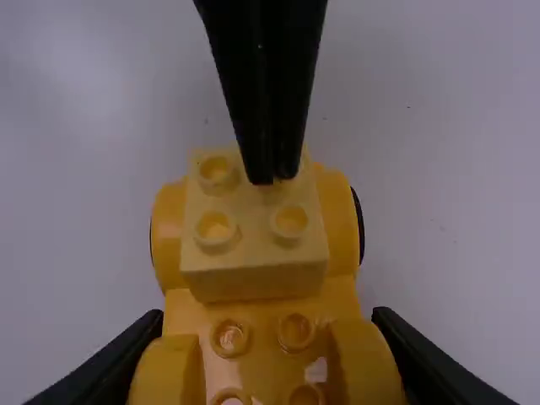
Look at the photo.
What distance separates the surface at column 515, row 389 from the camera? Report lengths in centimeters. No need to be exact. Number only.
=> 9
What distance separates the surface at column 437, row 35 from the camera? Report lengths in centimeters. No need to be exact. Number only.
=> 19
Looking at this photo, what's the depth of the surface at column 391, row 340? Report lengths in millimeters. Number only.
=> 78
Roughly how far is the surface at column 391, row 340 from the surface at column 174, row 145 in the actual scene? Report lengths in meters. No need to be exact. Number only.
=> 0.12
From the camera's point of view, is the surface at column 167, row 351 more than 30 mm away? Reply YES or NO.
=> YES
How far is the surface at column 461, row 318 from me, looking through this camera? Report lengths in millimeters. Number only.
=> 103
